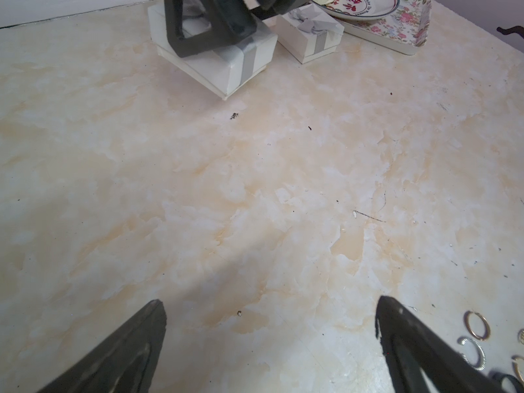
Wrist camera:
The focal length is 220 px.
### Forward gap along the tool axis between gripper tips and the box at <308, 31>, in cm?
It's 31.6 cm.

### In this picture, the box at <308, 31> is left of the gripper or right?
It's right for the box at <308, 31>.

